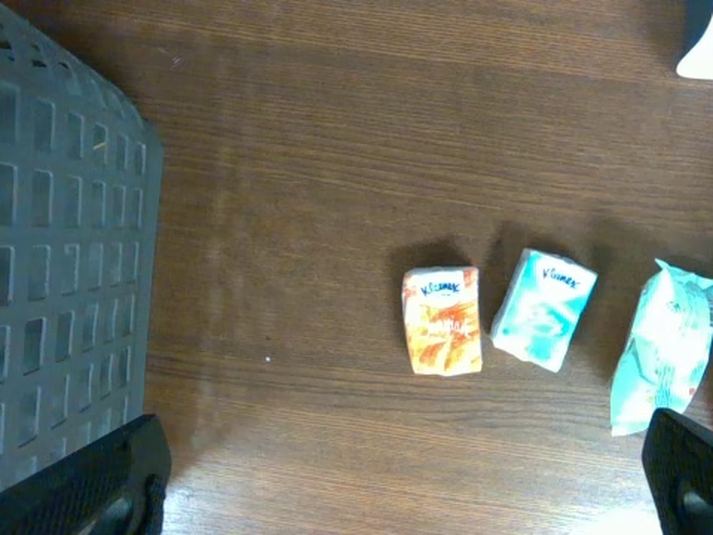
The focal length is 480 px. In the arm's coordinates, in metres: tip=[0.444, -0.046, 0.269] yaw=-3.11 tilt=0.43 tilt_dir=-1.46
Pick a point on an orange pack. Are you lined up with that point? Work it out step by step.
Orange pack: at (440, 289)
Going straight down, the gripper lands at: (422, 307)
Offset right in the picture ≈ 0.012 m
Offset up in the picture ≈ 0.013 m
Picture right, in the arm's axes = (cos(yaw), sin(yaw)) = (cos(-3.11), sin(-3.11)) = (-1.000, -0.032)
Picture up, in the arm's axes = (-sin(yaw), cos(yaw)) = (0.032, -1.000)
Move = offset right * picture right + offset up * picture up = 0.012 * (-1.000, -0.032) + 0.013 * (0.032, -1.000) = (-0.012, -0.013) m
Goal = tip + move = (0.444, -0.046) + (-0.012, -0.013) = (0.432, -0.059) m
Length of the move = sqrt((-0.012)^2 + (-0.013)^2) = 0.018 m
Lined up (within 0.02 m)? 0.018 < 0.02, so yes
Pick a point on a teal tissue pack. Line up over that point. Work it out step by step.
Teal tissue pack: at (551, 283)
Going straight down, the gripper lands at: (422, 307)
Offset right in the picture ≈ 0.090 m
Offset up in the picture ≈ 0.018 m
Picture right, in the arm's axes = (cos(yaw), sin(yaw)) = (cos(-3.11), sin(-3.11)) = (-1.000, -0.032)
Picture up, in the arm's axes = (-sin(yaw), cos(yaw)) = (0.032, -1.000)
Move = offset right * picture right + offset up * picture up = 0.090 * (-1.000, -0.032) + 0.018 * (0.032, -1.000) = (-0.089, -0.021) m
Goal = tip + move = (0.444, -0.046) + (-0.089, -0.021) = (0.355, -0.067) m
Length of the move = sqrt((-0.089)^2 + (-0.021)^2) = 0.091 m
Lined up already (within 0.02 m)? 0.091 >= 0.02, so no
